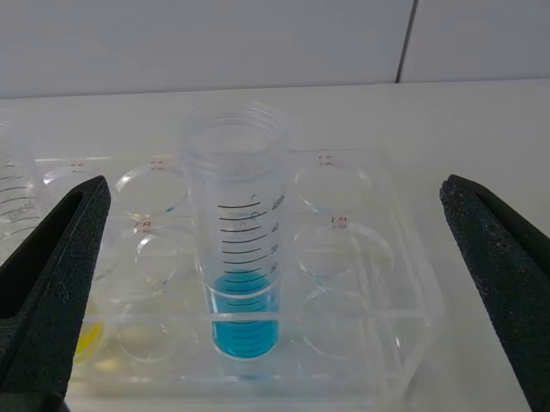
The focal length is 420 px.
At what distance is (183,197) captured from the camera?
27.2 centimetres

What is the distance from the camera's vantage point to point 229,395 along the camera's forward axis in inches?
7.40

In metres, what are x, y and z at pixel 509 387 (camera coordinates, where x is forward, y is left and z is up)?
(0.196, -0.104, -0.081)

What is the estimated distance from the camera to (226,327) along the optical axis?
16.2cm

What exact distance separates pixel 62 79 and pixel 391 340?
1.075ft

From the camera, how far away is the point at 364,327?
0.212 m

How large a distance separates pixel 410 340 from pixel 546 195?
150 millimetres

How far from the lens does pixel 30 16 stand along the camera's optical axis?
30.8cm

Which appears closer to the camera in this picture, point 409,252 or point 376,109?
point 409,252

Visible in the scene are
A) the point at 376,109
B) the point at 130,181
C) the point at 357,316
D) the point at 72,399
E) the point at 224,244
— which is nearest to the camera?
the point at 224,244

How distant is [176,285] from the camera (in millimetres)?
223

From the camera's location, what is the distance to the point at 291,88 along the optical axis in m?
0.367

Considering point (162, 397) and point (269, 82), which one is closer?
point (162, 397)

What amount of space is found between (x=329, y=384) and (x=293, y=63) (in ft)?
0.847

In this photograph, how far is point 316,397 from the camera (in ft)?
0.620

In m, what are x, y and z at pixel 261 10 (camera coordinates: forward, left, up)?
(0.322, 0.011, 0.151)

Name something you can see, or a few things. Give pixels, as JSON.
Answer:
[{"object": "clear rack", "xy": [413, 296]}]

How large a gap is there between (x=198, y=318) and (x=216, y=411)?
45 millimetres
